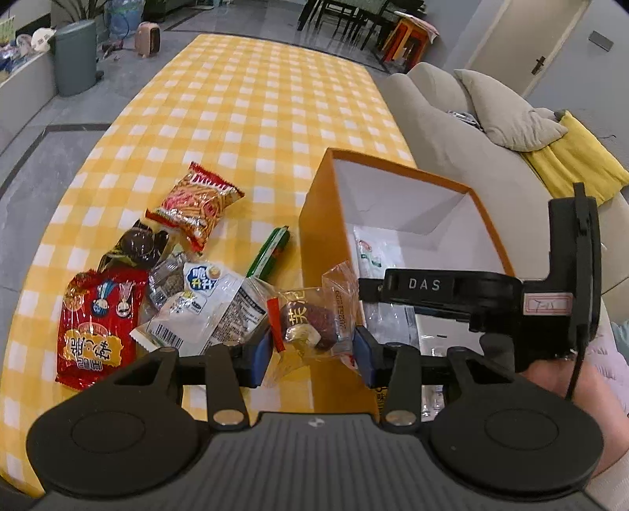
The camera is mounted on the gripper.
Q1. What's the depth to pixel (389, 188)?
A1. 349mm.

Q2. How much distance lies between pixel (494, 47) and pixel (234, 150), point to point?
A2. 2817mm.

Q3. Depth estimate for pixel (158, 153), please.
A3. 371mm.

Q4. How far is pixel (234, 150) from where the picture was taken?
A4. 419mm.

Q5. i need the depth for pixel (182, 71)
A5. 528mm.

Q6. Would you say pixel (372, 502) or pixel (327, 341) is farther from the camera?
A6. Pixel (327, 341).

